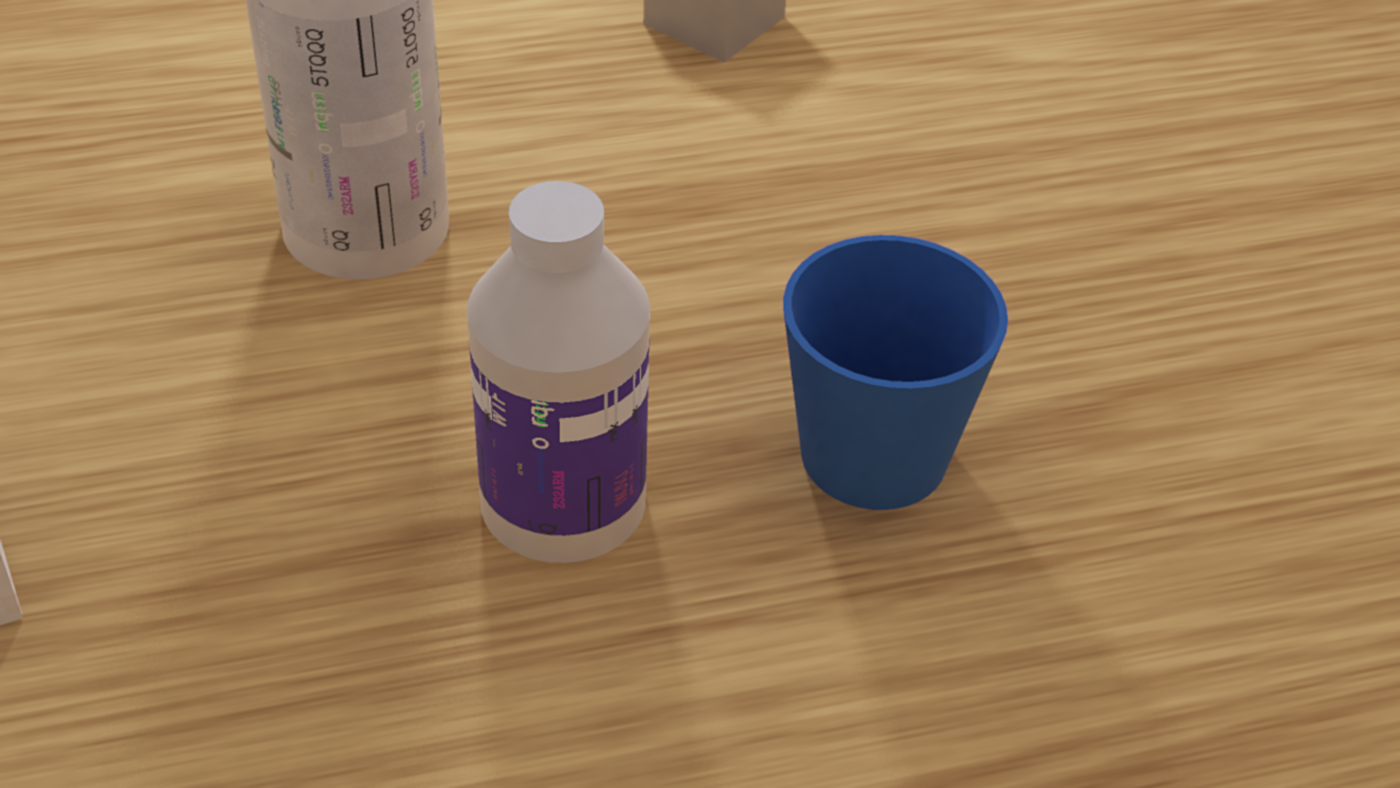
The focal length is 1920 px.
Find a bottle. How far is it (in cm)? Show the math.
Position in the image: (560, 382)
Edges: (471, 372), (648, 372)
Size in the image = 648 − 471 = 177 px
Physical size ≈ 5.9 cm
Distance from the camera = focal length × physical size / size in the image = 1920 × 5.9 / 177 = 64.0 cm
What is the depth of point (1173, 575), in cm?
69.3
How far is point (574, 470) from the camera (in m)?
0.653
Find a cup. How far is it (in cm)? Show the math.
Position in the image: (888, 336)
Edges: (818, 486), (926, 241)
Size in the image = √((926 − 818)² + (486 − 241)²) = 268 px
Physical size ≈ 9.8 cm
Distance from the camera = focal length × physical size / size in the image = 1920 × 9.8 / 268 = 70.2 cm
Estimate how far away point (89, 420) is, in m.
0.728
